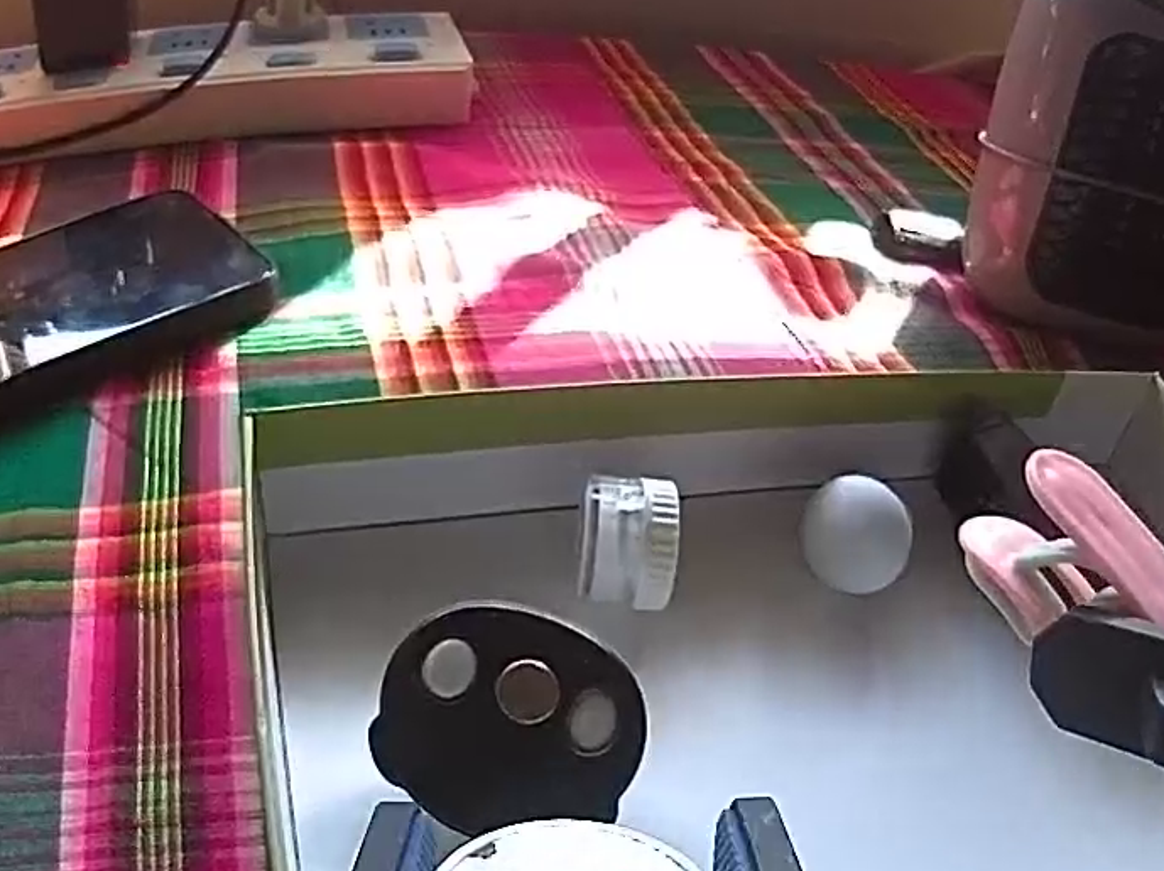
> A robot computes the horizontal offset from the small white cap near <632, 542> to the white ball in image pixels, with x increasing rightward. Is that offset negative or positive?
positive
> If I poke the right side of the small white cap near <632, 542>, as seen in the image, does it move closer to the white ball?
no
